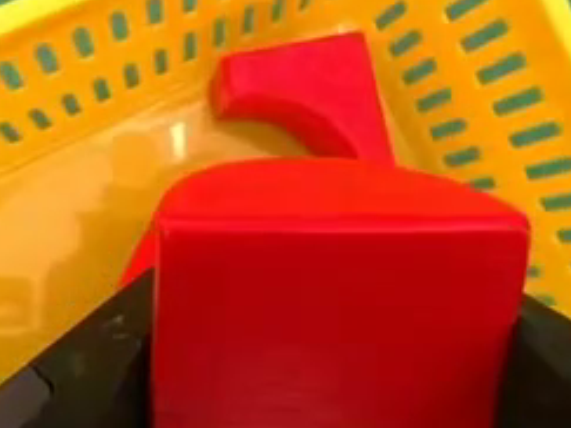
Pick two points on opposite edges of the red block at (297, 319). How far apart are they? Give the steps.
Real span ≈ 3.8 cm
Endpoints: (156, 319), (515, 319)
Span in the image = 515 − 156 = 359 px
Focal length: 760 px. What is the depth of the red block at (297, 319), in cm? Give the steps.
Distance = focal length × real span ÷ span in the image = 760 × 3.8 ÷ 359 = 8.0 cm
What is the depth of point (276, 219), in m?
0.075
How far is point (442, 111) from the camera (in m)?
0.159
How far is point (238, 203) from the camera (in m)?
0.081
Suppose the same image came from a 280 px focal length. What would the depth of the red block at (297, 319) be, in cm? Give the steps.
Distance = focal length × real span ÷ span in the image = 280 × 3.8 ÷ 359 = 3.0 cm
